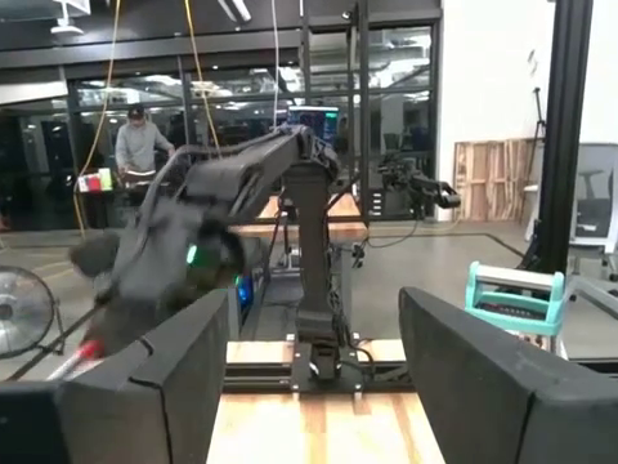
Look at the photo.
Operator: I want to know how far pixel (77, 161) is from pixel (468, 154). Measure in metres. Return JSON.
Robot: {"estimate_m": 4.445}
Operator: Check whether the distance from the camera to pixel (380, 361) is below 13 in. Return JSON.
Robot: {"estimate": false}
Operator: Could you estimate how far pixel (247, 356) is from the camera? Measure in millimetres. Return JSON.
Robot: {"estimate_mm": 845}
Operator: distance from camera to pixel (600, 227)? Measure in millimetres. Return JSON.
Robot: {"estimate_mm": 2818}
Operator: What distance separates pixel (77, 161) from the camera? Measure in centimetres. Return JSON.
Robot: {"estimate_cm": 464.5}
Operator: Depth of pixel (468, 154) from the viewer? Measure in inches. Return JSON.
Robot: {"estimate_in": 187.7}
